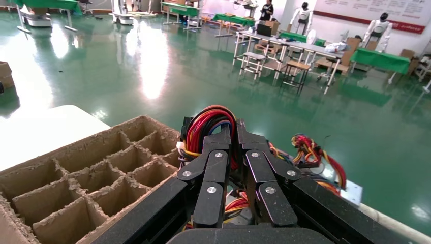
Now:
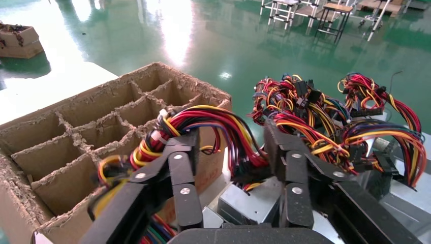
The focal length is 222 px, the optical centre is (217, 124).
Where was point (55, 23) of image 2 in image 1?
[31, 59]
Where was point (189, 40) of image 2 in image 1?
[165, 83]
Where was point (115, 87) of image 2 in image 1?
[106, 137]
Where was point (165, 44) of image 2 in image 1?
[143, 86]
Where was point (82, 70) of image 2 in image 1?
[64, 113]
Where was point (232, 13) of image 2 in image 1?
[207, 61]
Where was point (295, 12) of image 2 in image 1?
[263, 65]
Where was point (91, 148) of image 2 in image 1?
[86, 192]
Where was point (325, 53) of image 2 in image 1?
[290, 102]
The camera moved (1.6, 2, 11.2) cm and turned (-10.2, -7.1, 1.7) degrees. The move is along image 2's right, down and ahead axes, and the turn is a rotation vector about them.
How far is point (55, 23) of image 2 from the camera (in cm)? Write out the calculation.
Same point in image 1: (31, 59)
Lens distortion: small
With the camera's turn undone = (31, 59) rotated by (10.2, 7.1, -1.7) degrees = (61, 27)
Shift in x = 61 - 55 = 6 px, too small to triangulate
Depth by eye ≈ 352.7 cm
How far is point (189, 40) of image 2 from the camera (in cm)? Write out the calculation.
Same point in image 1: (165, 83)
Lens distortion: small
With the camera's turn undone = (165, 83) rotated by (10.2, 7.1, -1.7) degrees = (190, 43)
Shift in y = 43 - 40 = 3 px, too small to triangulate
Depth by eye ≈ 346.1 cm
